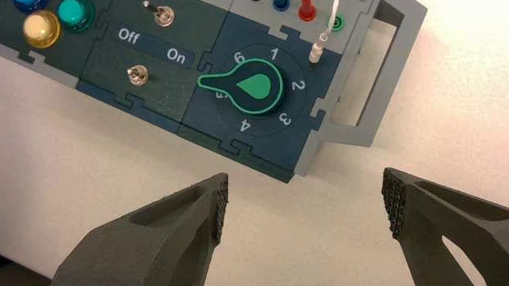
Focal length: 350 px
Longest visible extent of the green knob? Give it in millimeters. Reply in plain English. It measures roughly 64 millimeters.
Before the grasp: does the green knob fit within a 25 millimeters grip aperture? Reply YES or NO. NO
